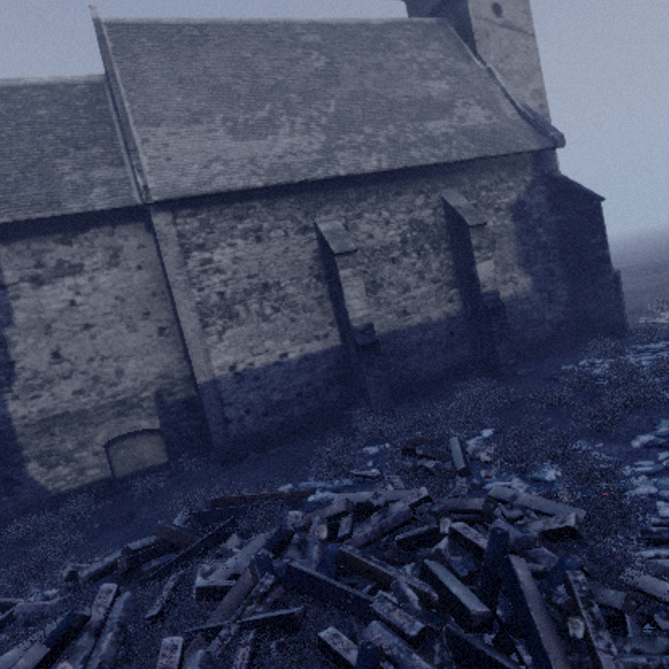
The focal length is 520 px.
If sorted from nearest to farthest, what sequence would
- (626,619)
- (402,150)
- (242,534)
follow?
1. (626,619)
2. (242,534)
3. (402,150)

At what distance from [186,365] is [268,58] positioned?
33.6 ft

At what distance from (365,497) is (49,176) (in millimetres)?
11333

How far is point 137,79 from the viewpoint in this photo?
15454 millimetres

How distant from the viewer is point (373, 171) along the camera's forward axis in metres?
14.8

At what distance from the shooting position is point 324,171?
14.5 meters

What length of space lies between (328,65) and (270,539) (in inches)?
616

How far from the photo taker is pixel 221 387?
13.9m

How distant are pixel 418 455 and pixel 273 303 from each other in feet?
22.0

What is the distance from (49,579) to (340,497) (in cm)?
488

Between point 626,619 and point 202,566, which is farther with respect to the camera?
point 202,566

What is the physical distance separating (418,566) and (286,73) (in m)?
15.5

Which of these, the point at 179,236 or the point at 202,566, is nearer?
the point at 202,566

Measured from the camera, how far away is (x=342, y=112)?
1635 cm

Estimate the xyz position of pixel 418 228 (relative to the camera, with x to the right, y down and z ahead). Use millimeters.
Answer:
(2646, -3280, 15755)

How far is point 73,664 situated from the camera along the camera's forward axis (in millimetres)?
6097

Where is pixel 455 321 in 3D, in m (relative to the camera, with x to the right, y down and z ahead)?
(3.91, -0.41, 16.16)

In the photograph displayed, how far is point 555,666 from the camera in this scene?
400 cm

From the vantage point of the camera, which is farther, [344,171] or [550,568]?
[344,171]

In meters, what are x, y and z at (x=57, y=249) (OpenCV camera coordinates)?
(-6.64, -2.07, 13.30)

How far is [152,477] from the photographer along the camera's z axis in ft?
44.1

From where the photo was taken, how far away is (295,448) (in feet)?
45.2

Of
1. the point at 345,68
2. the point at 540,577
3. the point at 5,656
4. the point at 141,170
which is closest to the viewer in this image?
the point at 540,577
